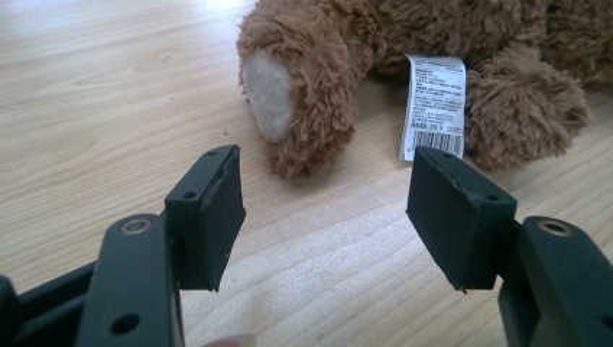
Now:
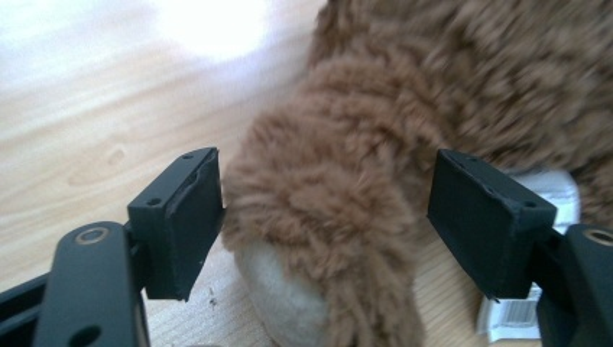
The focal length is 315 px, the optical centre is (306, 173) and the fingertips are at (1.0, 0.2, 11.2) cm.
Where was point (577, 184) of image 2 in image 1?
[466, 67]
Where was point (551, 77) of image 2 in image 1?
out of view
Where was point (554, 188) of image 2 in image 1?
[449, 64]
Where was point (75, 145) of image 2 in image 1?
[139, 51]
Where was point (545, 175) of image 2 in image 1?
[445, 58]
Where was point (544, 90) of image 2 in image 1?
out of view
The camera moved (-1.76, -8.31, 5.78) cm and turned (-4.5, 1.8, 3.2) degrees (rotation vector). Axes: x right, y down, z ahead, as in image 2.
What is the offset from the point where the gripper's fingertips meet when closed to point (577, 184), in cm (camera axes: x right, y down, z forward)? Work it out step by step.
In image 1: (466, 67)
Lens distortion: small
Without the rotation = (466, 67) rotated by (4.5, -1.8, -3.2) degrees = (452, 32)
Shift in y = 32 - 184 = -152 px
Pixels from centre = 32 - 173 = -141 px
Depth = (focal length * move down - pixels from centre * move ahead) / shift = (315 * (-8.31) - (-141) * 5.78) / (-152) = (-2617.65 - (-814.98)) / (-152) = -1802.67 / (-152) = 11.9 cm
Right of the camera ≈ 10.4 cm
Down from the camera ≈ 0.4 cm
From the fingertips = (right, down, depth) - fingertips = (10.4, 0.4, 11.9) - (1.0, 0.2, 11.2) = (9.4, 0.2, 0.7) cm
Between the fingers? no
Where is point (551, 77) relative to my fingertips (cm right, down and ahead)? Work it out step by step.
In image 1: out of view, so can't triangulate
Estimated depth ≈ 11.6 cm
Right of the camera = (x - centre x) * depth / focal length = (551 - 306) * 11.6 / 315 = 9.0 cm
Down from the camera = (y - centre y) * depth / focal length = (77 - 173) * 11.6 / 315 = -3.5 cm
From the fingertips = (right, down, depth) - fingertips = (9.0, -3.5, 11.6) - (1.0, 0.2, 11.2) = (8.0, -3.7, 0.4) cm
Between the fingers? no
